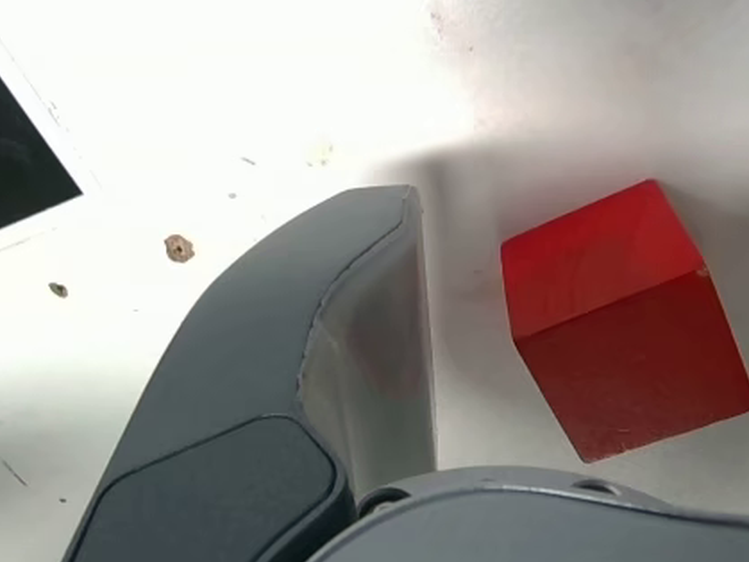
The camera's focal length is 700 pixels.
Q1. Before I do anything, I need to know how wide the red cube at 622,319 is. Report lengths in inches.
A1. 1.5 in

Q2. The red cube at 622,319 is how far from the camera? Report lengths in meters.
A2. 0.136 m

